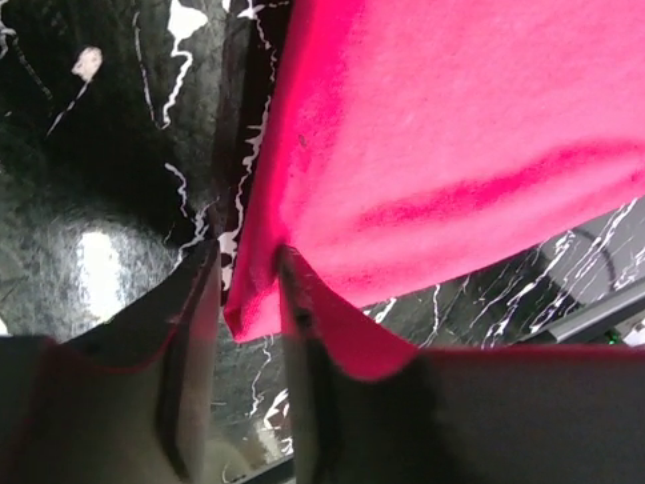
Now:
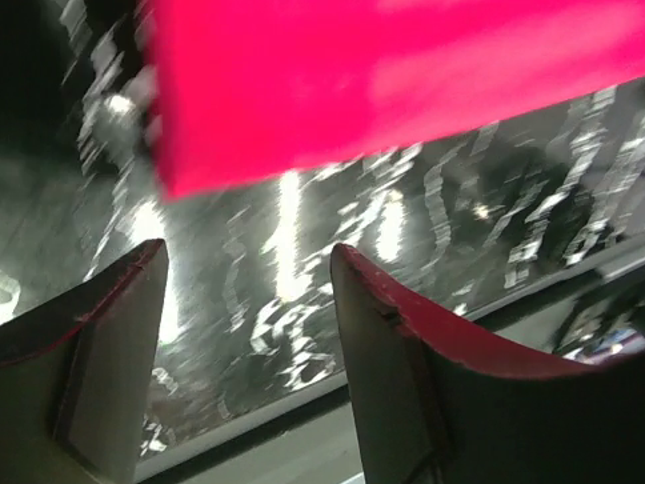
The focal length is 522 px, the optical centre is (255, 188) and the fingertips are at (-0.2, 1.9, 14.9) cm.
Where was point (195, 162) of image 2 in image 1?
[262, 319]
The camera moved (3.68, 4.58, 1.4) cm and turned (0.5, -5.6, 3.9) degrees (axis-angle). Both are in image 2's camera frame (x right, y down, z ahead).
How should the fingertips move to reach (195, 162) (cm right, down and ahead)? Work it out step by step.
Match in image 1: (262, 319)
Lens distortion: small
Without the rotation = (262, 319) rotated by (-0.5, 5.6, -3.9) degrees = (322, 322)
Shift in y = 322 - 162 = 160 px
Pixels from centre = 322 - 188 = 134 px
Depth = (focal length * move down - pixels from centre * move ahead) / shift = (522 * 4.58 - 134 * 1.4) / 160 = (2390.76 - 187.6) / 160 = 2203.16 / 160 = 13.8 cm
Right of the camera = (x - centre x) * depth / focal length = (195 - 255) * 13.8 / 522 = -1.6 cm
Down from the camera = (y - centre y) * depth / focal length = (162 - 188) * 13.8 / 522 = -0.7 cm
Offset = (right, down, depth) - fingertips = (-1.6, -0.7, 13.8) - (-0.2, 1.9, 14.9) = (-1.4, -2.6, -1.1) cm
Between the fingers? no
